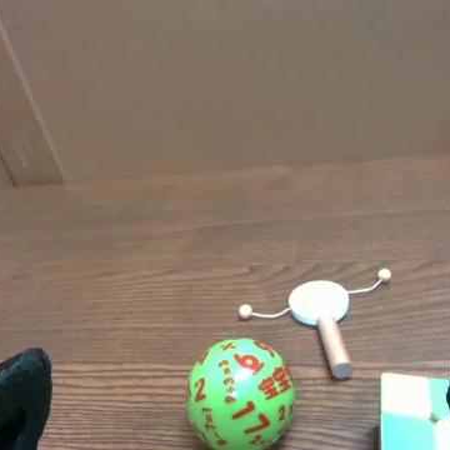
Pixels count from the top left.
up or down in the cam view to aim at the green numbered ball down
Could you tell me how far to the left or right the green numbered ball is from the fingers? left: 0.006 m
How far must I push the gripper forward so the fingertips line up with the green numbered ball? 0.086 m
